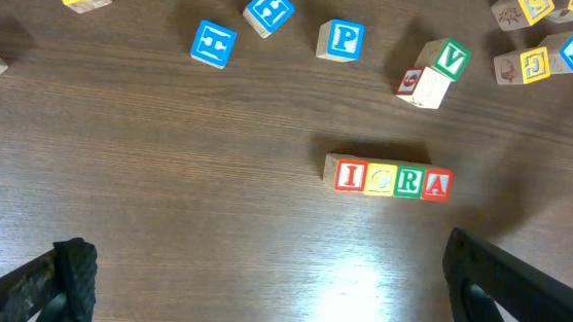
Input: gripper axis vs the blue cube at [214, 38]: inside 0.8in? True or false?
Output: False
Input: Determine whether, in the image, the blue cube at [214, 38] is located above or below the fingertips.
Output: Above
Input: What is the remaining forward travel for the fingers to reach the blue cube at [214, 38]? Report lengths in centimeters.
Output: 21cm
